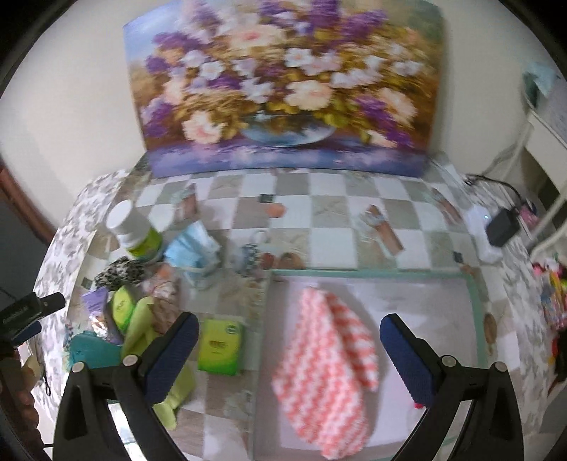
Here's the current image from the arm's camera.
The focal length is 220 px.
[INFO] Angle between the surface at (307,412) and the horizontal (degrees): 15°
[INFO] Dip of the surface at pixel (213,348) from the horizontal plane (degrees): 0°
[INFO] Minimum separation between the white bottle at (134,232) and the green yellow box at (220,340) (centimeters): 14.0 cm
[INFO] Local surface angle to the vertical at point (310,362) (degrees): 76°
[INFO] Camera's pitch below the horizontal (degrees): 54°
